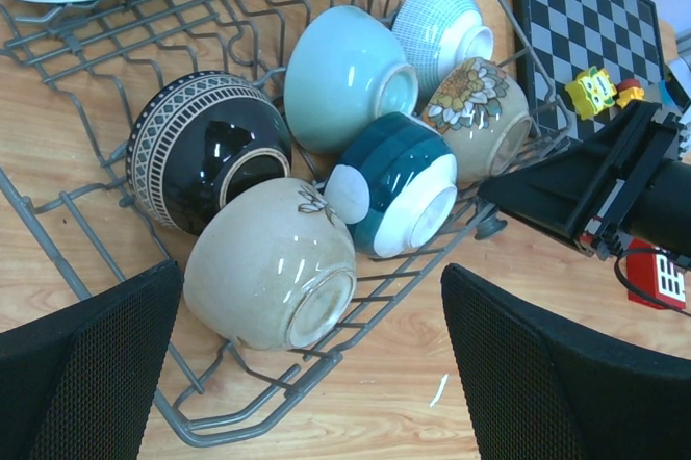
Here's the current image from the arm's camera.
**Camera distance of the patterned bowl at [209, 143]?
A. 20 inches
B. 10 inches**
B.

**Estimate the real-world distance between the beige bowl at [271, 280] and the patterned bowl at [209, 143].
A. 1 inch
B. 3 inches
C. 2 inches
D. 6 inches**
B.

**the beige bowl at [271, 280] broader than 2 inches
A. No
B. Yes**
B.

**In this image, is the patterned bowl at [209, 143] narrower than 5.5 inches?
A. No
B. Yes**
B.

